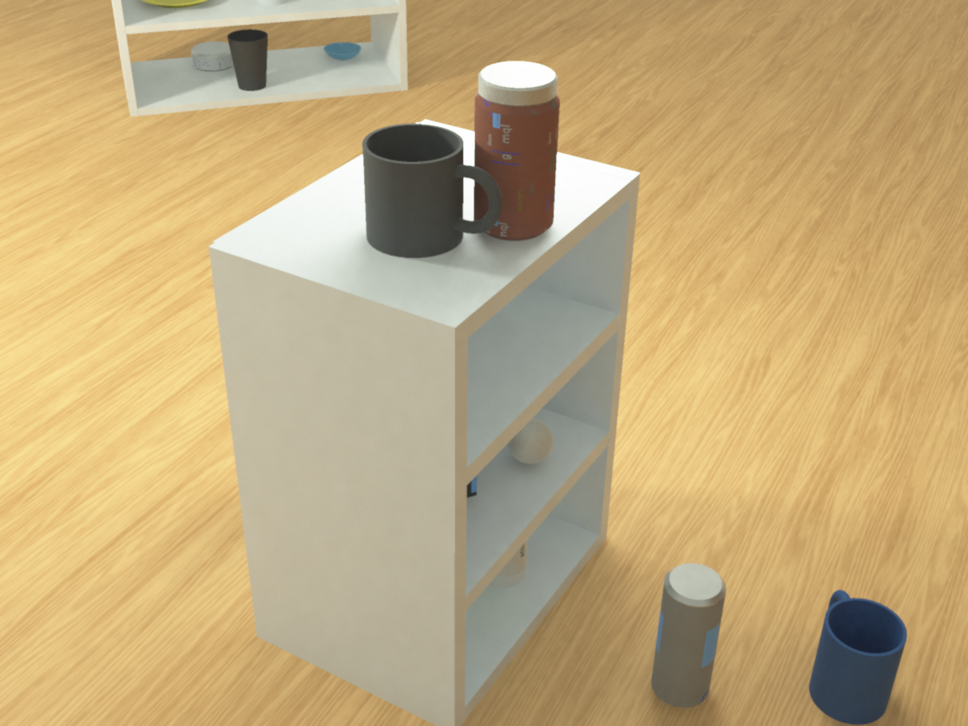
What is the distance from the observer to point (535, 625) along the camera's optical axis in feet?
3.854

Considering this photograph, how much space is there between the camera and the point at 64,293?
1704 mm

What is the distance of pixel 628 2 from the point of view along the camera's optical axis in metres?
2.882

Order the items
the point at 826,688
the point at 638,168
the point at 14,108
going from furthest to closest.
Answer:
the point at 14,108 > the point at 638,168 > the point at 826,688

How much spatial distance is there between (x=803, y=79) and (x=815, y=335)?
1003mm

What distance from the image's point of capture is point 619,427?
145.7cm

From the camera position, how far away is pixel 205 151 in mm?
2119

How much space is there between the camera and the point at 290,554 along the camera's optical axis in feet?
3.515

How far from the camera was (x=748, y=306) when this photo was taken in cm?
170.1

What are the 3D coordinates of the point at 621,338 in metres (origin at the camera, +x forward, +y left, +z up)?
(1.144, -0.129, 0.023)

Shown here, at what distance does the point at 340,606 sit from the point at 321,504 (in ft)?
0.364

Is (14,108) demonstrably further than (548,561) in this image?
Yes

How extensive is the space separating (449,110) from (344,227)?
137.8 cm

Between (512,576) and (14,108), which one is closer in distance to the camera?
(512,576)

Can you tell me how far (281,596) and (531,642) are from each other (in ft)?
0.796

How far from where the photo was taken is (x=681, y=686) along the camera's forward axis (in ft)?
3.543

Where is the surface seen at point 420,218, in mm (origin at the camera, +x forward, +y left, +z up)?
(906, 47, 108)
